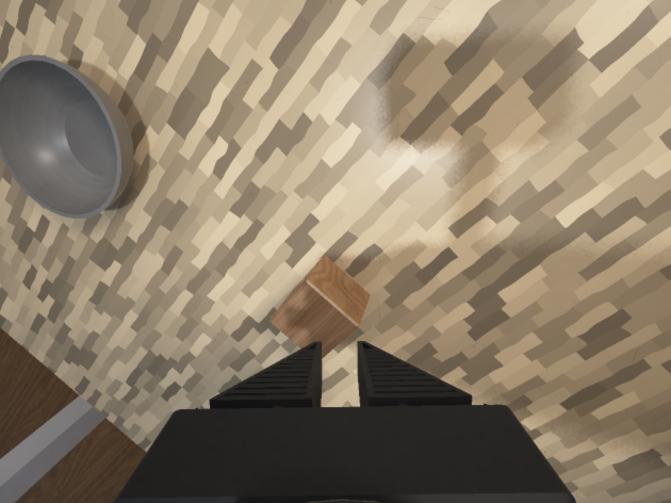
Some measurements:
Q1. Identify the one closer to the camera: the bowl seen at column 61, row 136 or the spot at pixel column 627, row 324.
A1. The spot at pixel column 627, row 324, by the look of it.

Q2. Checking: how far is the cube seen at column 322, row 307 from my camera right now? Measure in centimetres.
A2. Maybe 21.9 centimetres.

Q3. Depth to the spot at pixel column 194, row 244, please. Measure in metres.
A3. 0.278 metres, roughly.

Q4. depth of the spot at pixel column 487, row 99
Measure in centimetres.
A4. It's about 19.7 centimetres away.

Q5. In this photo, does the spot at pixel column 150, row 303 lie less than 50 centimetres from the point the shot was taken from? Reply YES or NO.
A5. YES

